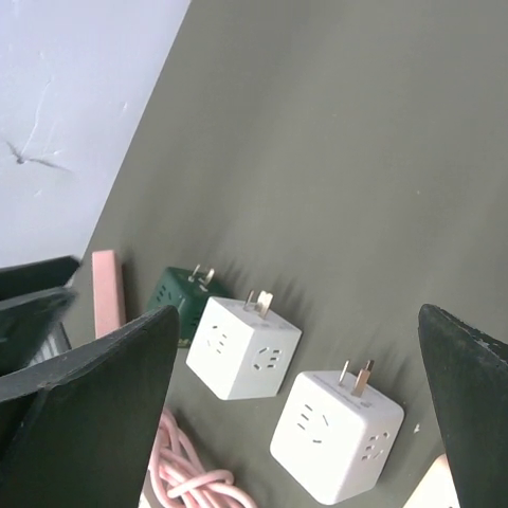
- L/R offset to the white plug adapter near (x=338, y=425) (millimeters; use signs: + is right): 20
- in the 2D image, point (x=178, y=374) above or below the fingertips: below
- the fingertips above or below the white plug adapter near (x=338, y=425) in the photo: above
